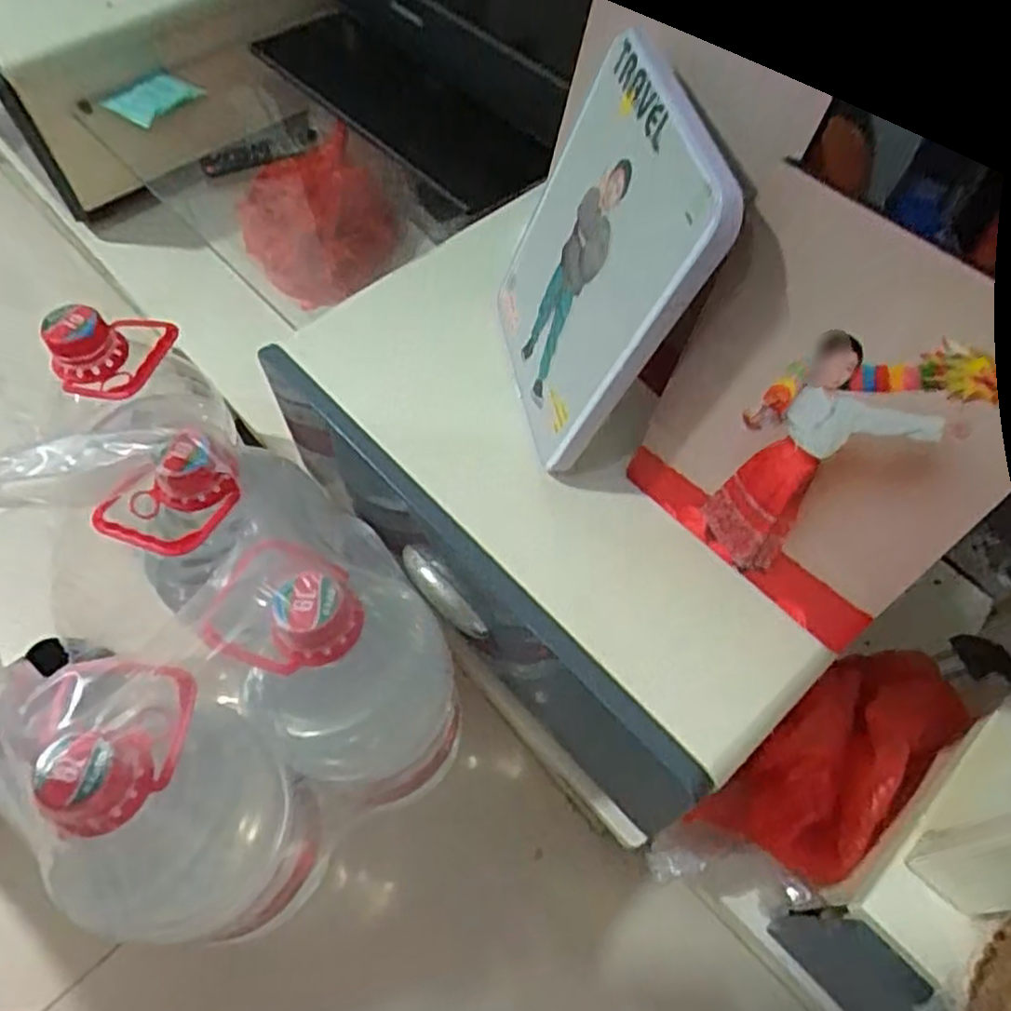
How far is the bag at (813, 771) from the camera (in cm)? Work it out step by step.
Opposite edges: (707, 890), (936, 665)
Actual size: about 27.1 cm
Size in pixels = sqrt((936 - 707)^2 + (890 - 665)^2) = 321 px
Focal length: about 730 px
Depth = focal length * actual size / size in pixels = 730 * 27.1 / 321 = 61.6 cm
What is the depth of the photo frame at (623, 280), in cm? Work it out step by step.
Opposite edges: (693, 103), (533, 441)
Actual size: about 26.0 cm
Size in pixels = sqrt((693 - 533)^2 + (441 - 103)^2) = 374 px
Depth = focal length * actual size / size in pixels = 730 * 26.0 / 374 = 50.7 cm
